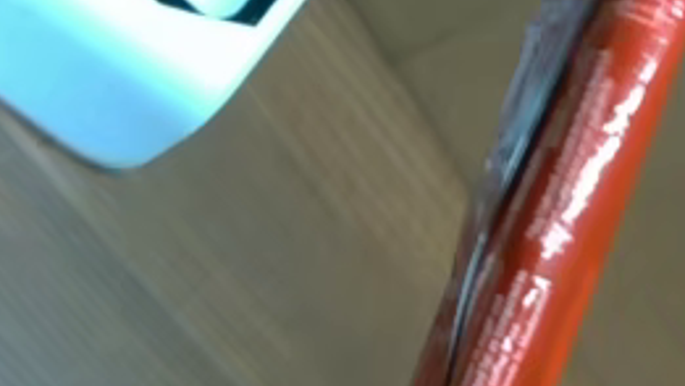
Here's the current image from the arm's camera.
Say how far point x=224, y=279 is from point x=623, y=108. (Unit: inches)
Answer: 9.3 inches
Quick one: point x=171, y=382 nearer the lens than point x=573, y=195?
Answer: no
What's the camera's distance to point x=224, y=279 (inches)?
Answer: 12.0 inches
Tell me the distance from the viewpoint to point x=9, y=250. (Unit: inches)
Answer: 10.4 inches
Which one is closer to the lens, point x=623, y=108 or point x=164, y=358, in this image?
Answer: point x=623, y=108
